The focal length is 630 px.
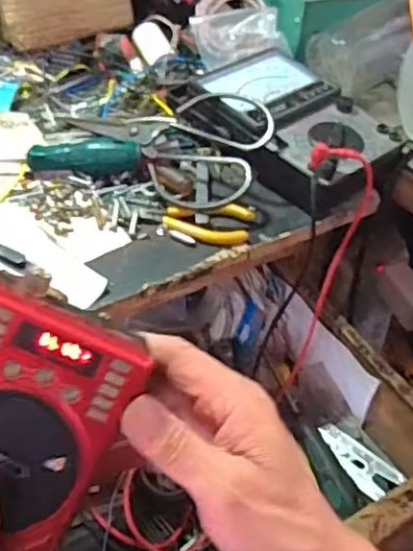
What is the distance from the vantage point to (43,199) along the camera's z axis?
498mm

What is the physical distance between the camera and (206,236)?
0.478 meters

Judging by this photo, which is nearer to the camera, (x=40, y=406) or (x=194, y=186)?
(x=40, y=406)

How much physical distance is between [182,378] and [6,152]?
308 millimetres

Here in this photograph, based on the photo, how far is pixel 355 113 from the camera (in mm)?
540

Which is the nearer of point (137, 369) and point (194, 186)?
point (137, 369)

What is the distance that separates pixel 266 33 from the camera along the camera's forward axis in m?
0.622

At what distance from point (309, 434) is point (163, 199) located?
0.748ft

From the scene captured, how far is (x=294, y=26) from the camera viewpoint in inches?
24.96

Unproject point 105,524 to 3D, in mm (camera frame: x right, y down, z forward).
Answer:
(-70, 169, 451)

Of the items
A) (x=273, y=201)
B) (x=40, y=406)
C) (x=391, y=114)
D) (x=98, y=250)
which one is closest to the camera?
(x=40, y=406)

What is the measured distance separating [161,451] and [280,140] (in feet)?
0.956

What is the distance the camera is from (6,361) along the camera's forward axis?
0.928ft

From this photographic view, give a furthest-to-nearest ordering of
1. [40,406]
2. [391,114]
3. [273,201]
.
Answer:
[391,114] → [273,201] → [40,406]

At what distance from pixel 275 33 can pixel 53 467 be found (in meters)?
0.488

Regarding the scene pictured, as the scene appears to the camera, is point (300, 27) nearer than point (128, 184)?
No

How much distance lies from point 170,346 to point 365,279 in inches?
14.44

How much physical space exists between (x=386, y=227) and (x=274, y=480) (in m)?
0.378

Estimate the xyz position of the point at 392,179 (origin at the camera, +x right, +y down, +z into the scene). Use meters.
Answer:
(0.161, -0.084, 0.553)

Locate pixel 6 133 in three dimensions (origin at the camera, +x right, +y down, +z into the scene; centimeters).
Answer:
(-18.0, -12.7, 54.2)

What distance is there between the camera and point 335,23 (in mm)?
616

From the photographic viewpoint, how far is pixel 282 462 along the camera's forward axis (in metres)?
0.312

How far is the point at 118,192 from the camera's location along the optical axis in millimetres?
508
